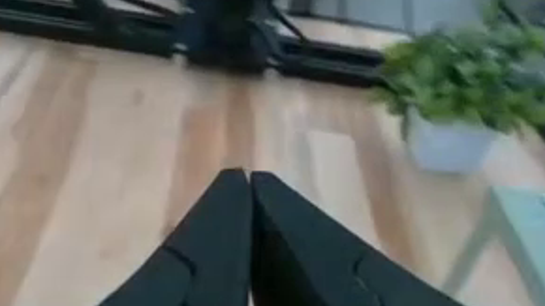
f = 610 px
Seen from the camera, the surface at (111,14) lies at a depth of sixty-eight centimetres.
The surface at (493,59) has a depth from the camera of fifty-five centimetres.
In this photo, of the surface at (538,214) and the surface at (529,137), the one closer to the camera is the surface at (538,214).
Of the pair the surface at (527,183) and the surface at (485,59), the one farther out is the surface at (527,183).
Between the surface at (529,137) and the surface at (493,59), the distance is twenty-one centimetres.
